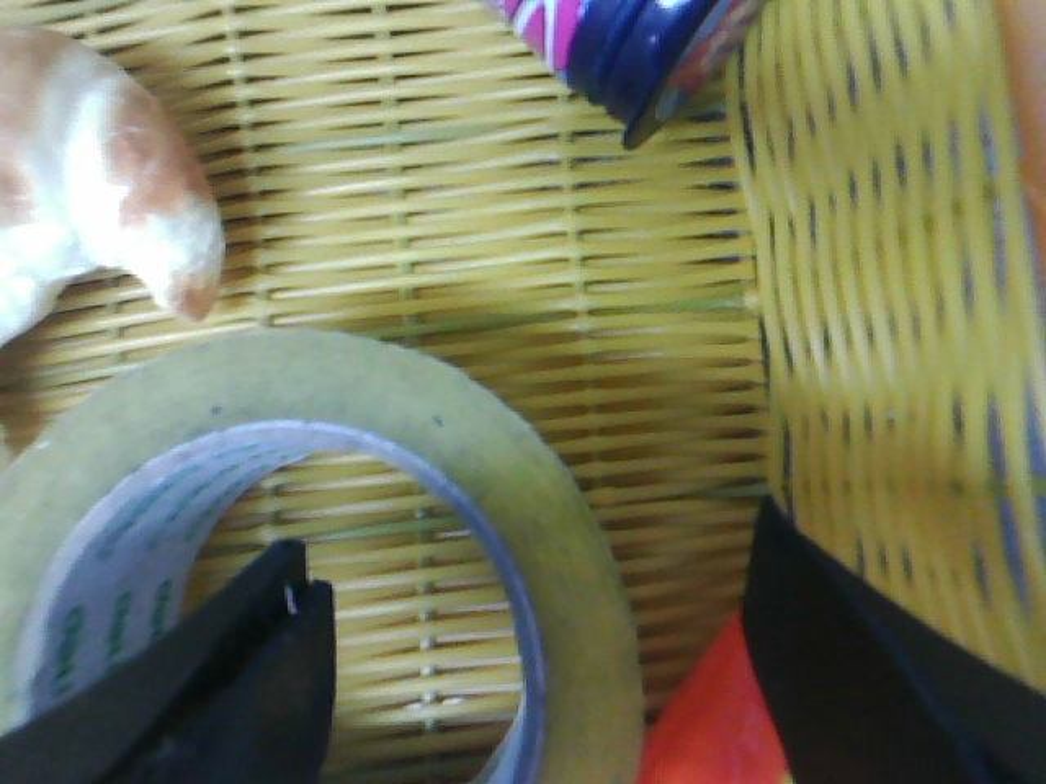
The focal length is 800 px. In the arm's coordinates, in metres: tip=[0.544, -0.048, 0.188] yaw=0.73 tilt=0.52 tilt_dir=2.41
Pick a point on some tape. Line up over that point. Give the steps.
Tape: at (115, 498)
Going straight down, the gripper lands at: (540, 589)
Gap right in the picture ≈ -0.067 m
Gap up in the picture ≈ 0.015 m
Picture right, in the arm's axes = (cos(yaw), sin(yaw)) = (cos(0.73), sin(0.73)) = (0.745, 0.667)
Picture up, in the arm's axes = (-sin(yaw), cos(yaw)) = (-0.667, 0.745)
Move = gap right · picture right + gap up · picture up = -0.067 · (0.745, 0.667) + 0.015 · (-0.667, 0.745) = (-0.060, -0.034) m
Goal = tip + move = (0.544, -0.048) + (-0.060, -0.034) = (0.484, -0.082) m
Distance to move = √((-0.060)² + (-0.034)²) = 0.069 m
Lined up to begin with (within 0.02 m)? 0.069 ≥ 0.02, so no
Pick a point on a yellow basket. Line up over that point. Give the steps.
Yellow basket: at (422, 195)
Going straight down, the gripper lands at: (540, 589)
Gap right in the picture ≈ -0.028 m
Gap up in the picture ≈ 0.083 m
Picture right, in the arm's axes = (cos(yaw), sin(yaw)) = (cos(0.73), sin(0.73)) = (0.745, 0.667)
Picture up, in the arm's axes = (-sin(yaw), cos(yaw)) = (-0.667, 0.745)
Move = gap right · picture right + gap up · picture up = -0.028 · (0.745, 0.667) + 0.083 · (-0.667, 0.745) = (-0.076, 0.043) m
Goal = tip + move = (0.544, -0.048) + (-0.076, 0.043) = (0.468, -0.005) m
Distance to move = √((-0.076)² + 0.043²) = 0.087 m
Lined up to begin with (within 0.02 m)? 0.087 ≥ 0.02, so no
